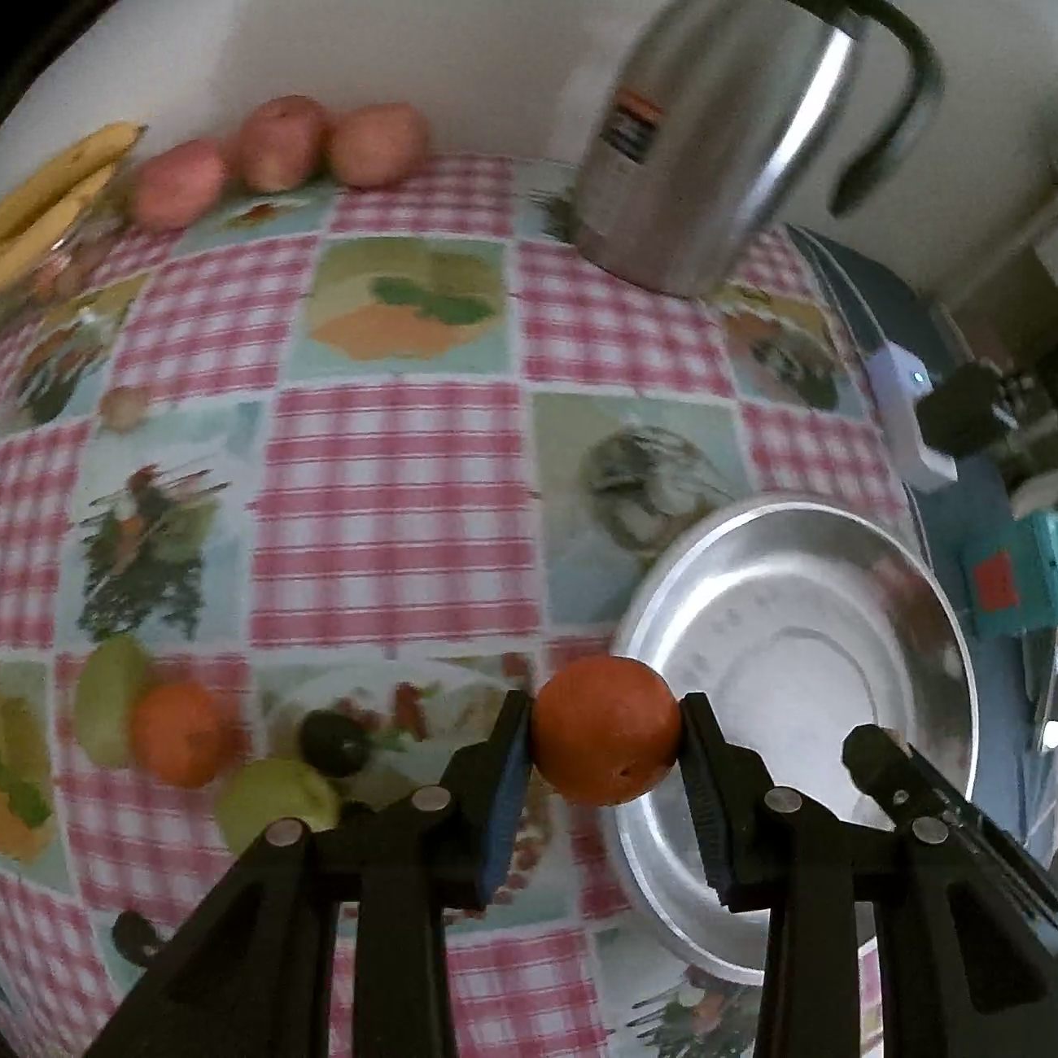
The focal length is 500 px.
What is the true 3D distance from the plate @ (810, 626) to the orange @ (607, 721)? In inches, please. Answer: About 7.1 inches
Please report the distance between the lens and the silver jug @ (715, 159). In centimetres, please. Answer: About 19.4 centimetres
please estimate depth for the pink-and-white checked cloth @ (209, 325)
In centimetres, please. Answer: About 18.7 centimetres
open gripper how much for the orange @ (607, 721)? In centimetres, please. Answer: About 3.3 centimetres
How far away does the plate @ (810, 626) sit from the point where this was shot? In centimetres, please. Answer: About 24.6 centimetres
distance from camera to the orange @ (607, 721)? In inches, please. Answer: About 4.0 inches
